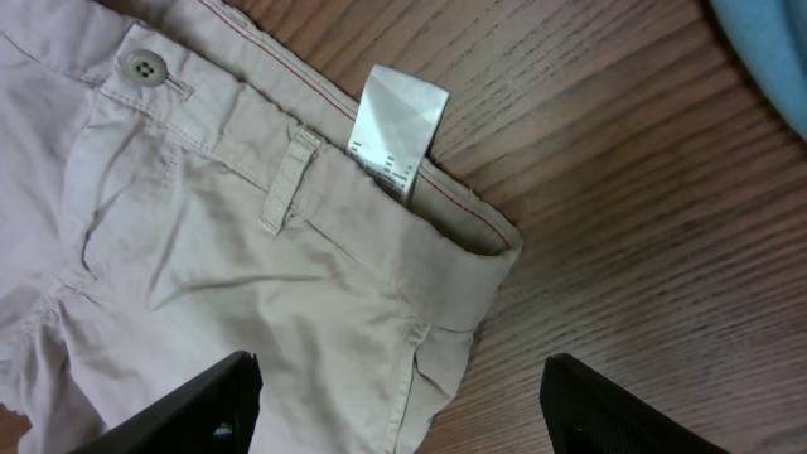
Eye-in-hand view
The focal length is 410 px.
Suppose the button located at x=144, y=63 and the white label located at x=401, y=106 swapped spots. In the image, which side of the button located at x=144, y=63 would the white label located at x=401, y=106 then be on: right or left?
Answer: left
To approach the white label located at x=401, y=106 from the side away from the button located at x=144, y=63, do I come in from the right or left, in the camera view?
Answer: right
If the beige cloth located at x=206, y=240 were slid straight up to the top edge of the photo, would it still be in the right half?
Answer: no
